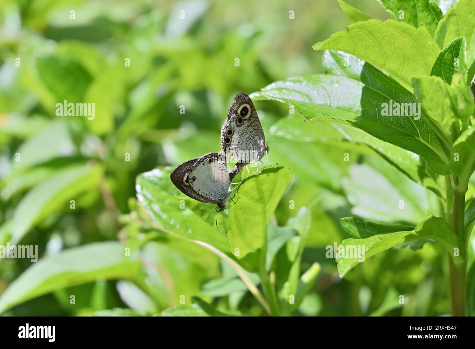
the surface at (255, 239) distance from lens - 23 centimetres
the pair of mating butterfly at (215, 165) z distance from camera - 23 centimetres
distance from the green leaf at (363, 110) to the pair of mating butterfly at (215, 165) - 5 centimetres
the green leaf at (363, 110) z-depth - 21 centimetres
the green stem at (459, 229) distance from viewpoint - 21 centimetres
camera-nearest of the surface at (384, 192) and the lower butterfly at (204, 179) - the lower butterfly at (204, 179)
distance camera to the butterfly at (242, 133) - 24 centimetres
